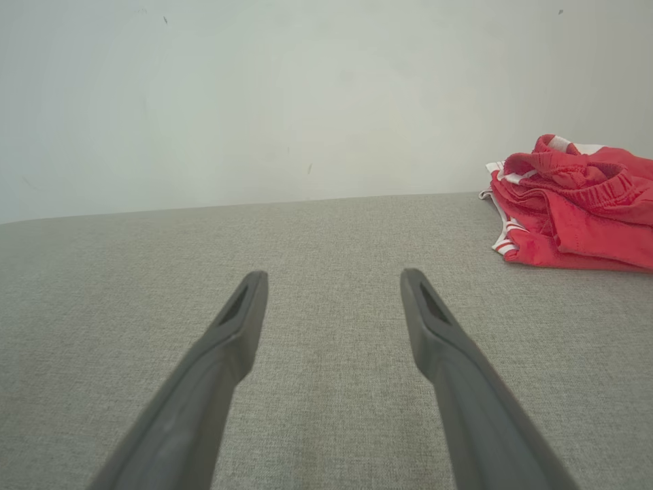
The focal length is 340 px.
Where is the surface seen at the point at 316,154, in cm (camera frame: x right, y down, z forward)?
(-1.7, -16.0, 61.4)

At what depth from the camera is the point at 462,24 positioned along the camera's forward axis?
49.5 centimetres

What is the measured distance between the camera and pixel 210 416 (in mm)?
66

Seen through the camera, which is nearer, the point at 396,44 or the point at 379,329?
the point at 379,329

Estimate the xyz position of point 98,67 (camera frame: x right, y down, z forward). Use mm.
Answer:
(-379, -296, 590)

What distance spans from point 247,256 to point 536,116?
516mm

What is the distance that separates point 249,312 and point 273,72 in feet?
1.831

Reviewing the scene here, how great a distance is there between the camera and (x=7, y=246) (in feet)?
1.330

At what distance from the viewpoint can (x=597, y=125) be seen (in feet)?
1.725

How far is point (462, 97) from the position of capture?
54.1 centimetres

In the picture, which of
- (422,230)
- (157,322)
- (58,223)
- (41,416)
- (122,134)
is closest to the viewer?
(41,416)

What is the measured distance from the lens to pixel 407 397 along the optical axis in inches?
7.11

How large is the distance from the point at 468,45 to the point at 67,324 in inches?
23.61

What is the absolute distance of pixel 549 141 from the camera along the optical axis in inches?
12.74

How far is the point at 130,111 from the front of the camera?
2.028 feet

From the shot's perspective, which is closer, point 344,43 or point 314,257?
point 314,257

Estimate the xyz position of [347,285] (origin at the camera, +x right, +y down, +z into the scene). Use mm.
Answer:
(18, 33, 269)

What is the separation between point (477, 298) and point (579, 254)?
97mm

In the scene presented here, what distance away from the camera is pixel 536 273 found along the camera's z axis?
10.23 inches

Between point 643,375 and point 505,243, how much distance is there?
0.140m

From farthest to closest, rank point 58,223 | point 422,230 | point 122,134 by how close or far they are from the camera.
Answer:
1. point 122,134
2. point 58,223
3. point 422,230

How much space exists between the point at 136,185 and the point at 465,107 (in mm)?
620

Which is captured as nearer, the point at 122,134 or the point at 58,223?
the point at 58,223
